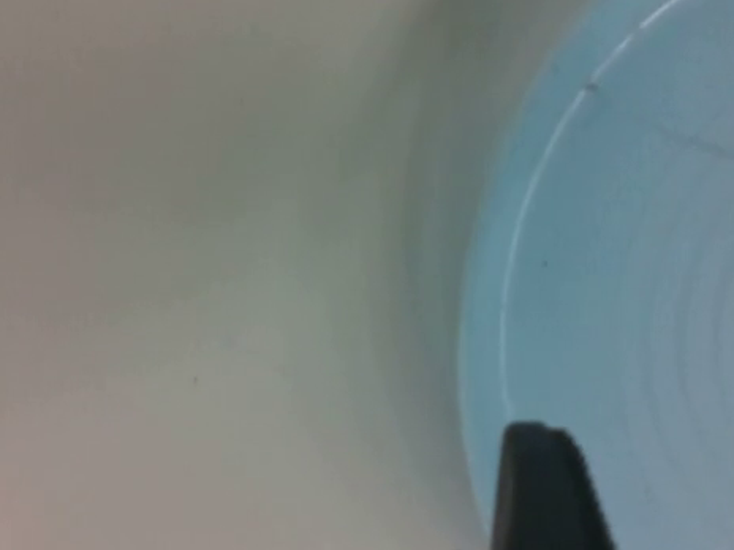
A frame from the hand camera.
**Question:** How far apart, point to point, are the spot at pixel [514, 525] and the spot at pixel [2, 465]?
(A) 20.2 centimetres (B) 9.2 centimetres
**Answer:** (B) 9.2 centimetres

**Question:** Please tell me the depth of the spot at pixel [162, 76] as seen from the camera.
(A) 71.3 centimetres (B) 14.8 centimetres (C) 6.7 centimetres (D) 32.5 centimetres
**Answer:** (B) 14.8 centimetres

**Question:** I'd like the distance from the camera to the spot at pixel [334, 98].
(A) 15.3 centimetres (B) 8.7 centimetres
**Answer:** (A) 15.3 centimetres

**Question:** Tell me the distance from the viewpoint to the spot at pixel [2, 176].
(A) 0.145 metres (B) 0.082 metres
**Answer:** (A) 0.145 metres

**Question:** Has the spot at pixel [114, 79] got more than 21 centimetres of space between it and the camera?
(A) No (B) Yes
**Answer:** (A) No

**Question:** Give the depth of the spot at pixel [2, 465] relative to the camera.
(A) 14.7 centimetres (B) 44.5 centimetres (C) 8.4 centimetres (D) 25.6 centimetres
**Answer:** (A) 14.7 centimetres

